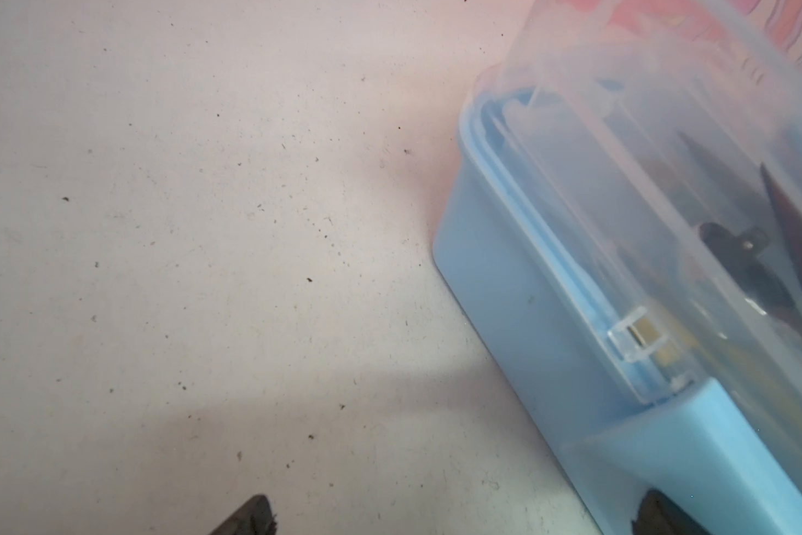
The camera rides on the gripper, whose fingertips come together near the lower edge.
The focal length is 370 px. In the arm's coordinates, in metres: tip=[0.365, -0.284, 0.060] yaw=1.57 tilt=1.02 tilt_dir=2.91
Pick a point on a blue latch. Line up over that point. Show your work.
Blue latch: pixel (720, 441)
Going straight down, the gripper lands at: (404, 525)
Gap right in the picture ~ 0.047 m
Gap up in the picture ~ 0.013 m
Picture right, in the arm's axes = (cos(yaw), sin(yaw)) = (cos(1.57), sin(1.57)) = (0.001, 1.000)
Picture up, in the arm's axes = (-sin(yaw), cos(yaw)) = (-1.000, 0.001)
Move = gap right * picture right + gap up * picture up = 0.047 * (0.001, 1.000) + 0.013 * (-1.000, 0.001) = (-0.013, 0.047) m
Target = tip + move = (0.365, -0.284) + (-0.013, 0.047) = (0.352, -0.237) m
Length of the move = sqrt((-0.013)**2 + 0.047**2) = 0.049 m
Lined up before moving (within 0.02 m)? 0.049 >= 0.02, so no
